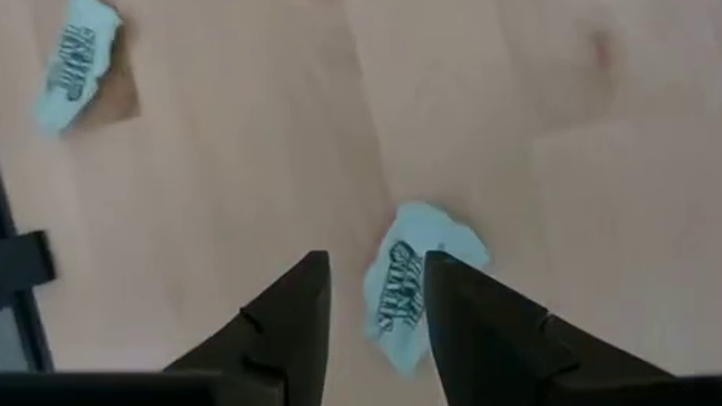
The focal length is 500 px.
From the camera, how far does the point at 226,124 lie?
19.0cm

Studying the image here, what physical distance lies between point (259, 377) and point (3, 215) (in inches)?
9.67

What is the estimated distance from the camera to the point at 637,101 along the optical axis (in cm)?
15.0

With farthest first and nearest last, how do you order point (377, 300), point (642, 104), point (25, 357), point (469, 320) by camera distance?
point (25, 357) > point (377, 300) > point (642, 104) > point (469, 320)

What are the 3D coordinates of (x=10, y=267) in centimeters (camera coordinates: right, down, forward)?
(-17.2, 3.2, 23.2)

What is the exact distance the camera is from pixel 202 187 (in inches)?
7.80

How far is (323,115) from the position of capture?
0.585 ft

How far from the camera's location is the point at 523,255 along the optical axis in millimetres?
167

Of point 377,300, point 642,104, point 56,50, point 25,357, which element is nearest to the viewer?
point 642,104

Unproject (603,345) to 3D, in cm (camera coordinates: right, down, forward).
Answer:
(3.2, 1.9, 6.8)

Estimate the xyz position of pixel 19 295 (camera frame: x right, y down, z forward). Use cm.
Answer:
(-17.3, 4.7, 24.0)

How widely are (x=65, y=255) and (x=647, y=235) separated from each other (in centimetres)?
23.7

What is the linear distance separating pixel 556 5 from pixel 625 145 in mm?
47

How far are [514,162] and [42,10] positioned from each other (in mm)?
207

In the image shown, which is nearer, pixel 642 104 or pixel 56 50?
pixel 642 104

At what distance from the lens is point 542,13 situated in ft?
0.502

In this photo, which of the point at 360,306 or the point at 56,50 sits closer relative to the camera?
the point at 360,306

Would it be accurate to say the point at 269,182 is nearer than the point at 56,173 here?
Yes

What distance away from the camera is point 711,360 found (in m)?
0.157

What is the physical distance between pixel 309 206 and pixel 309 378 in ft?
0.374

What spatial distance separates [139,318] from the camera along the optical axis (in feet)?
0.719

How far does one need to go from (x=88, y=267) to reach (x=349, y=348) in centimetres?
12.8

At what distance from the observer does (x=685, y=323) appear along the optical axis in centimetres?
15.7
